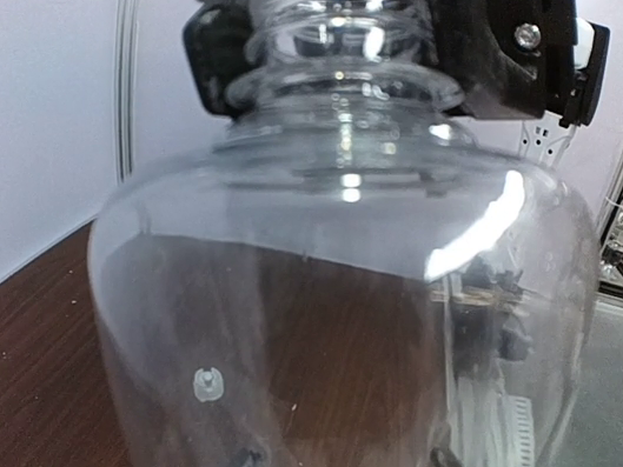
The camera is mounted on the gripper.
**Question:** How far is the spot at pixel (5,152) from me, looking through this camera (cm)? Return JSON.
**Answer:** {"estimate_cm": 51.4}

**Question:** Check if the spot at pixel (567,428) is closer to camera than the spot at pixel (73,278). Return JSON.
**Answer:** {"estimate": true}

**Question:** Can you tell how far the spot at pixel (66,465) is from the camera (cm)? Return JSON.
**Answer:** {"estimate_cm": 29.5}

